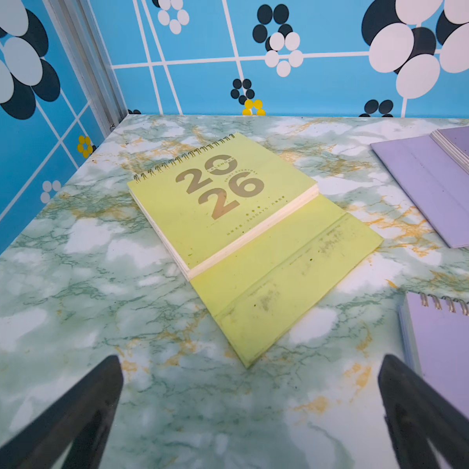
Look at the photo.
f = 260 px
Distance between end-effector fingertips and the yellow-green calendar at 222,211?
Something like 6.8 inches.
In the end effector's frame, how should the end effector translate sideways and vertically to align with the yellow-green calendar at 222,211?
Move the gripper 0.8 inches to the left and 0.8 inches down.
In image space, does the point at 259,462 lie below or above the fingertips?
In the picture, the point at 259,462 is below the fingertips.
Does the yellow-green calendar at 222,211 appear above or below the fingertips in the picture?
The yellow-green calendar at 222,211 appears above the fingertips in the picture.
